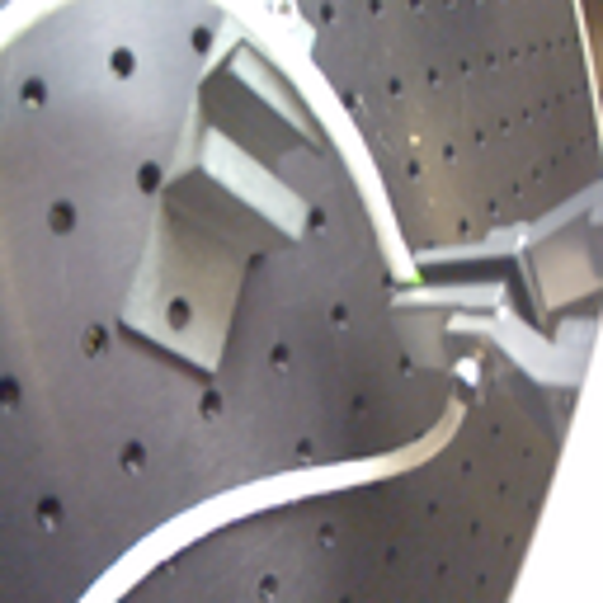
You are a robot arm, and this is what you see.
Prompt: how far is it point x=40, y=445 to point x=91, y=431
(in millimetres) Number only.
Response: 13

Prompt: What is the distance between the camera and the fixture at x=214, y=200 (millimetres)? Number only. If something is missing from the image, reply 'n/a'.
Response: 110

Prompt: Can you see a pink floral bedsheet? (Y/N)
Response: N

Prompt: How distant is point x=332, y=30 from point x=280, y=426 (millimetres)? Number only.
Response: 96

